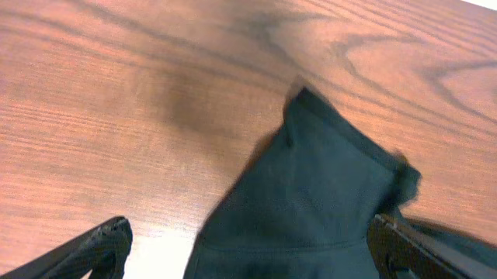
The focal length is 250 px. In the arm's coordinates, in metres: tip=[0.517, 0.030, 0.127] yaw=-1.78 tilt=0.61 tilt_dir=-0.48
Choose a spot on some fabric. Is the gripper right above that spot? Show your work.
Fabric: pixel (283, 232)
Going straight down, the gripper lands at: (221, 195)
Offset right in the image ≈ 0.057 m
Offset up in the image ≈ -0.034 m
Image right, in the arm's axes = (cos(yaw), sin(yaw)) = (cos(-1.78), sin(-1.78)) = (-0.208, -0.978)
Image up, in the arm's axes = (-sin(yaw), cos(yaw)) = (0.978, -0.208)
Move = offset right × image right + offset up × image up = 0.057 × (-0.208, -0.978) + (-0.034) × (0.978, -0.208) = (-0.045, -0.049) m
New position = tip + move = (0.517, 0.030) + (-0.045, -0.049) = (0.472, -0.019) m
Distance to move = √((-0.045)² + (-0.049)²) = 0.067 m
Lined up (within 0.02 m)? 0.067 ≥ 0.02, so no
